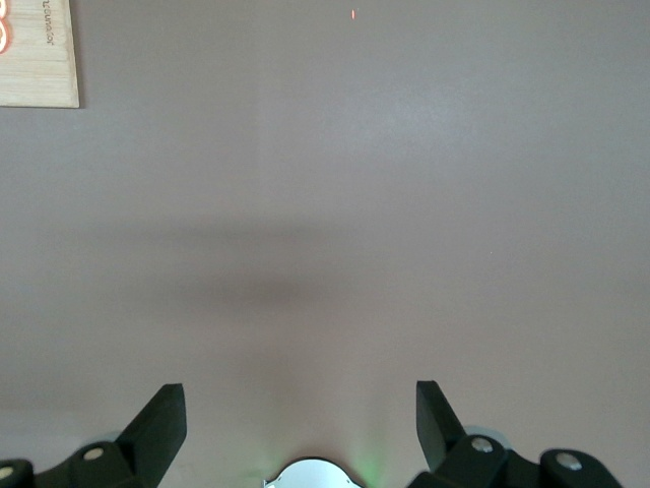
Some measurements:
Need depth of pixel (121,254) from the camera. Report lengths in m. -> 0.643 meters.
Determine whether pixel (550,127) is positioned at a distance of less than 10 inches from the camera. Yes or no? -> No.
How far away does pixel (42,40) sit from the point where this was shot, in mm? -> About 572 millimeters.
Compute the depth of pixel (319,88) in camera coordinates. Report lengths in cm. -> It's roughly 58.1 centimeters from the lens.
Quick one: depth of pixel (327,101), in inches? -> 23.0 inches or so.
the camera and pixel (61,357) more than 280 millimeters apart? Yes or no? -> Yes.
